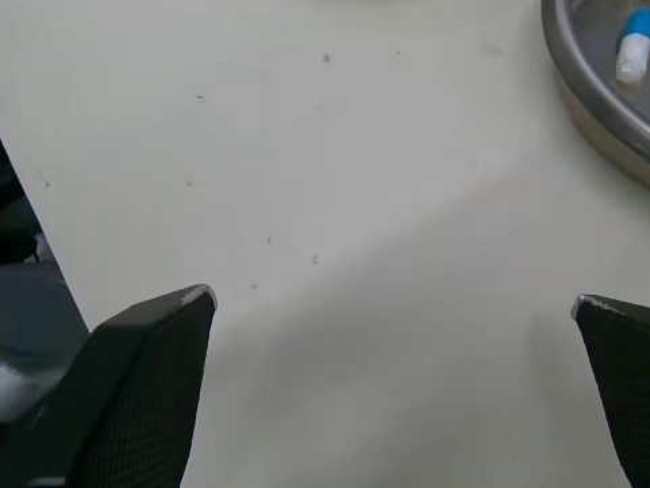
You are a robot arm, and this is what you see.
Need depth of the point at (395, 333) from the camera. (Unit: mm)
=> Maybe 134 mm.
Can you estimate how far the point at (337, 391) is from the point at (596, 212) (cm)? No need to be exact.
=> They're about 8 cm apart.
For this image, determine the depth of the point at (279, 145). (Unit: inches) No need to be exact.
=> Roughly 6 in.
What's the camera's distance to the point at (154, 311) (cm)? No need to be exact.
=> The camera is 8 cm from the point at (154, 311).
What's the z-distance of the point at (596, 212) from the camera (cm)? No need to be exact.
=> Maybe 14 cm.
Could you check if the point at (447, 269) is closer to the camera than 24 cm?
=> yes
